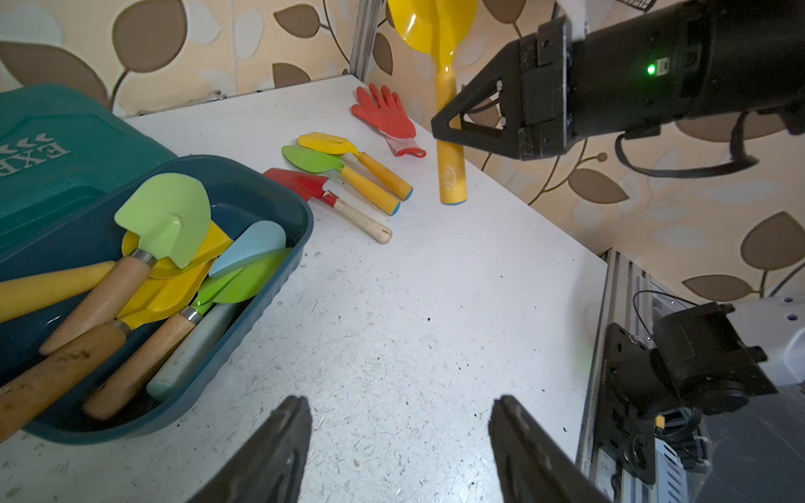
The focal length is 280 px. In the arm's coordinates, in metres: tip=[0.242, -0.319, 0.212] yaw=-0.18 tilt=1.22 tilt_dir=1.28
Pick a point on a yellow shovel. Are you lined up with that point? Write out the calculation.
Yellow shovel: pixel (432, 23)
Going straight down, the gripper lands at: (329, 477)
Offset right in the picture ≈ 0.005 m
Offset up in the picture ≈ 0.237 m
Picture right, in the arm's axes = (cos(yaw), sin(yaw)) = (cos(-0.18), sin(-0.18)) = (0.984, -0.179)
Picture up, in the arm's axes = (-sin(yaw), cos(yaw)) = (0.179, 0.984)
Move = offset right × picture right + offset up × picture up = 0.005 × (0.984, -0.179) + 0.237 × (0.179, 0.984) = (0.047, 0.232) m
New position = tip + move = (0.242, -0.319) + (0.047, 0.232) = (0.289, -0.087) m
Distance to move = √(0.047² + 0.232²) = 0.237 m
Lined up (within 0.02 m)? 0.237 ≥ 0.02, so no
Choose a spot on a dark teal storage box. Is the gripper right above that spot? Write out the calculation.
Dark teal storage box: pixel (82, 239)
Going straight down, the gripper lands at: (329, 477)
Offset right in the picture ≈ -0.239 m
Offset up in the picture ≈ 0.139 m
Picture right, in the arm's axes = (cos(yaw), sin(yaw)) = (cos(-0.18), sin(-0.18)) = (0.984, -0.179)
Picture up, in the arm's axes = (-sin(yaw), cos(yaw)) = (0.179, 0.984)
Move = offset right × picture right + offset up × picture up = -0.239 × (0.984, -0.179) + 0.139 × (0.179, 0.984) = (-0.210, 0.180) m
New position = tip + move = (0.242, -0.319) + (-0.210, 0.180) = (0.032, -0.139) m
Distance to move = √((-0.210)² + 0.180²) = 0.277 m
Lined up (within 0.02 m)? 0.277 ≥ 0.02, so no
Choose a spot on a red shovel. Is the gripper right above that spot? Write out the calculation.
Red shovel: pixel (306, 184)
Going straight down, the gripper lands at: (329, 477)
Offset right in the picture ≈ -0.090 m
Offset up in the picture ≈ 0.305 m
Picture right, in the arm's axes = (cos(yaw), sin(yaw)) = (cos(-0.18), sin(-0.18)) = (0.984, -0.179)
Picture up, in the arm's axes = (-sin(yaw), cos(yaw)) = (0.179, 0.984)
Move = offset right × picture right + offset up × picture up = -0.090 × (0.984, -0.179) + 0.305 × (0.179, 0.984) = (-0.034, 0.316) m
New position = tip + move = (0.242, -0.319) + (-0.034, 0.316) = (0.208, -0.003) m
Distance to move = √((-0.034)² + 0.316²) = 0.318 m
Lined up (within 0.02 m)? 0.318 ≥ 0.02, so no
